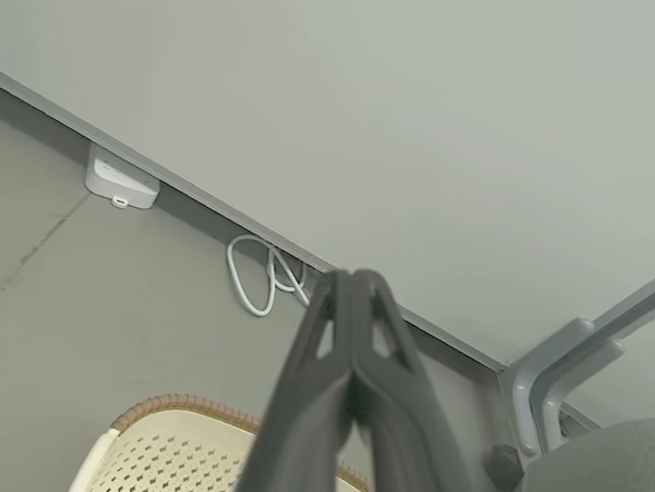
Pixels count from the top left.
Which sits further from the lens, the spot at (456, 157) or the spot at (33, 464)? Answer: the spot at (456, 157)
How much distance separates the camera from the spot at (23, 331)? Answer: about 58.1 cm
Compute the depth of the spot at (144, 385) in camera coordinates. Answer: about 61.5 cm
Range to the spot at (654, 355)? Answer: about 88.8 cm
